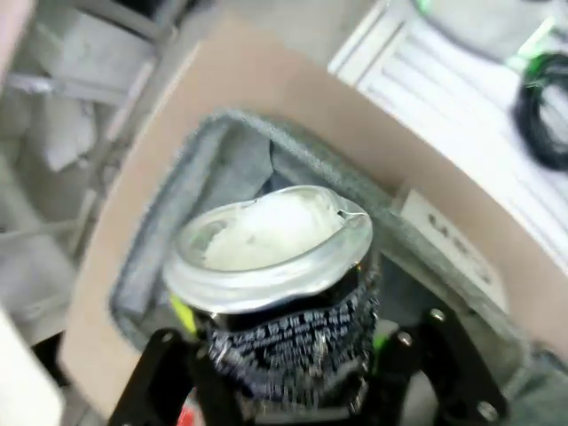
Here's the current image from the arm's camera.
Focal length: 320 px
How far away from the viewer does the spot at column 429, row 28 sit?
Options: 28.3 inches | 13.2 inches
13.2 inches
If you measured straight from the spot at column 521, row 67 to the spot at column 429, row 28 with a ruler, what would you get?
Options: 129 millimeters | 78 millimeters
129 millimeters
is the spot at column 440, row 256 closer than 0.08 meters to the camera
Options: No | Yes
No
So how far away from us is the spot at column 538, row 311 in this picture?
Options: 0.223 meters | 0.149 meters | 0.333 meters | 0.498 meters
0.223 meters
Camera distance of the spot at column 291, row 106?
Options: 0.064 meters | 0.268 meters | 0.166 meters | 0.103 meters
0.268 meters
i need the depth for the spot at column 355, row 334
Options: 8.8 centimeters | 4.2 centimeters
8.8 centimeters
